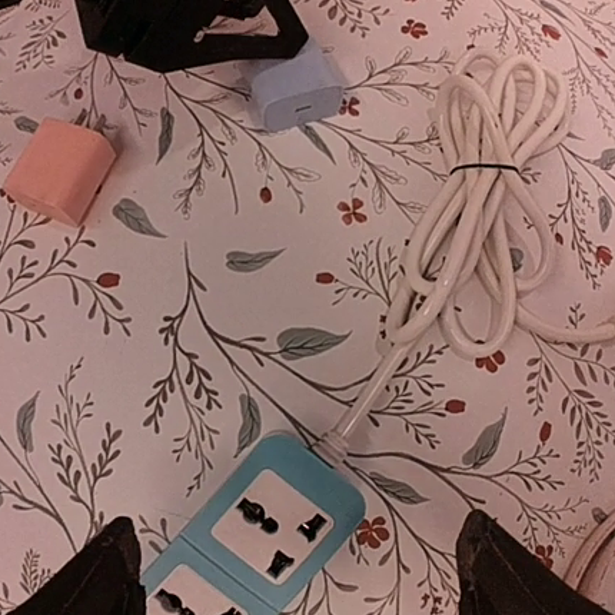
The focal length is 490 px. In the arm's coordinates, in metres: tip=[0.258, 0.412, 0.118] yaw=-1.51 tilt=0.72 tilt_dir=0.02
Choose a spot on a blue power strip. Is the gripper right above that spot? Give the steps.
Blue power strip: at (285, 512)
Going straight down, the gripper lands at: (291, 496)
Gap right in the image ≈ -0.002 m
Gap up in the image ≈ -0.006 m
Image right, in the arm's axes = (cos(yaw), sin(yaw)) = (cos(-1.51), sin(-1.51)) = (0.061, -0.998)
Image up, in the arm's axes = (-sin(yaw), cos(yaw)) = (0.998, 0.061)
Move = gap right × image right + gap up × image up = -0.002 × (0.061, -0.998) + (-0.006) × (0.998, 0.061) = (-0.006, 0.002) m
Target = tip + move = (0.258, 0.412) + (-0.006, 0.002) = (0.252, 0.414) m
Length of the move = √((-0.006)² + 0.002²) = 0.006 m
Lined up (within 0.02 m)? 0.006 < 0.02, so yes
